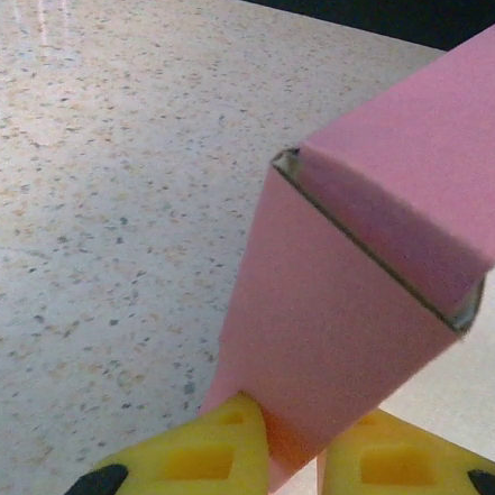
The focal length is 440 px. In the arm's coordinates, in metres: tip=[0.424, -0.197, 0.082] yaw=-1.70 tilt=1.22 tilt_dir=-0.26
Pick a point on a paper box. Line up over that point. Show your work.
Paper box: at (381, 273)
Spot straight below the gripper: (296, 422)
Gap right in the picture ≈ -0.007 m (measured parallel to the ground, though from here the point appears right of the landing spot)
Gap up in the picture ≈ -0.002 m
Picture right, in the arm's axes = (cos(yaw), sin(yaw)) = (cos(-1.70), sin(-1.70)) = (-0.129, -0.992)
Picture up, in the arm's axes = (-sin(yaw), cos(yaw)) = (0.992, -0.129)
Move = gap right · picture right + gap up · picture up = -0.007 · (-0.129, -0.992) + (-0.002) · (0.992, -0.129) = (-0.001, 0.007) m
Goal = tip + move = (0.424, -0.197) + (-0.001, 0.007) = (0.423, -0.190) m
Distance to move = √((-0.001)² + 0.007²) = 0.007 m
Lined up to begin with (within 0.02 m)? 0.007 < 0.02, so yes
